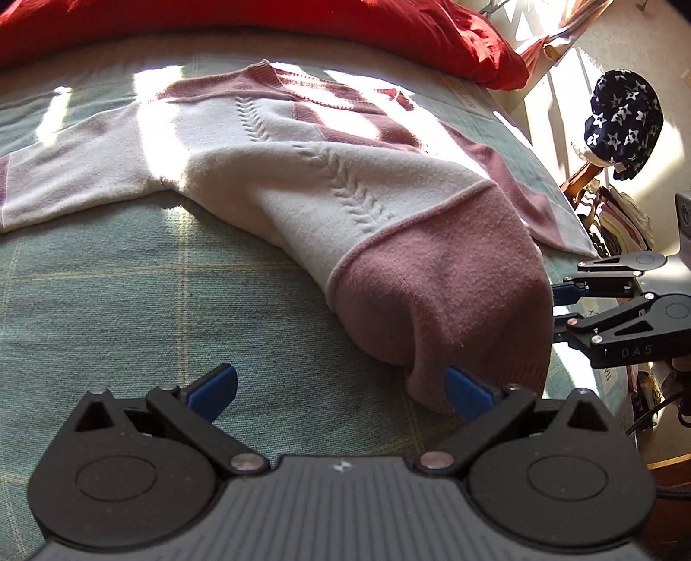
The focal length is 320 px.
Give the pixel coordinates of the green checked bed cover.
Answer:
[129,280]

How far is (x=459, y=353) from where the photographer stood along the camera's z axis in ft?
0.548

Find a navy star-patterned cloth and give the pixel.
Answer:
[622,121]

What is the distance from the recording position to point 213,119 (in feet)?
0.938

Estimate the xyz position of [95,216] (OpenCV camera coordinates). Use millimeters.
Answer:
(-202, -62, 201)

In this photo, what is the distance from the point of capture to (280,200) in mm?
220

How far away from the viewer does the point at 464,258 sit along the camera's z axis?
6.85 inches

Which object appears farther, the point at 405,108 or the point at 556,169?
the point at 556,169

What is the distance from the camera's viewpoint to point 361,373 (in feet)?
0.758

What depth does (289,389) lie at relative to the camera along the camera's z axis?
207 mm

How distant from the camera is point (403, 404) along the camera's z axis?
0.766 ft

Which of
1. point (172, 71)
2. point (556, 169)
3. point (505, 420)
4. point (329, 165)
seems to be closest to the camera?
point (505, 420)

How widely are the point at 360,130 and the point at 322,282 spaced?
0.234 metres

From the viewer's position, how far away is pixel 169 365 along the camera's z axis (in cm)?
18.2

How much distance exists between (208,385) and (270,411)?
0.305 feet

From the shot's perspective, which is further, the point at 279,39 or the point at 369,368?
the point at 279,39

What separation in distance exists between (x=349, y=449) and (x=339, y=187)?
0.178m

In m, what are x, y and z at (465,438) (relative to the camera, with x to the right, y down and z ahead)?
(0.028, 0.034, 0.065)

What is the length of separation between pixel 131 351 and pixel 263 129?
241mm
